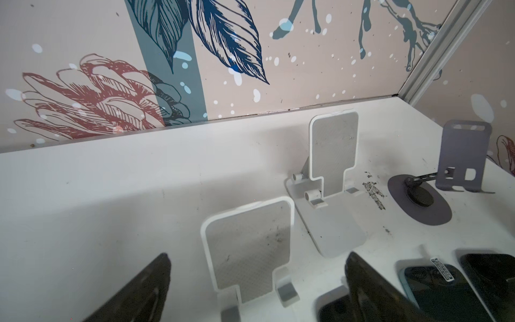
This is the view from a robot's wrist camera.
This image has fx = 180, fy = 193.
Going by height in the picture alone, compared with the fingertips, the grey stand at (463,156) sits higher.
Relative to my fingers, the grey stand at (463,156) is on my right.
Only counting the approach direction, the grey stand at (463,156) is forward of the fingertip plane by 5 inches.
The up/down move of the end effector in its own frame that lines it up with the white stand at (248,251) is 1 inch down.
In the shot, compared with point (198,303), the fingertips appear higher.
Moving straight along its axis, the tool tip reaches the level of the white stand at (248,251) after 1 inch.
